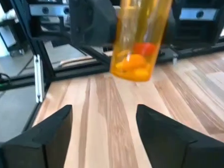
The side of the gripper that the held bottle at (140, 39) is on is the right.
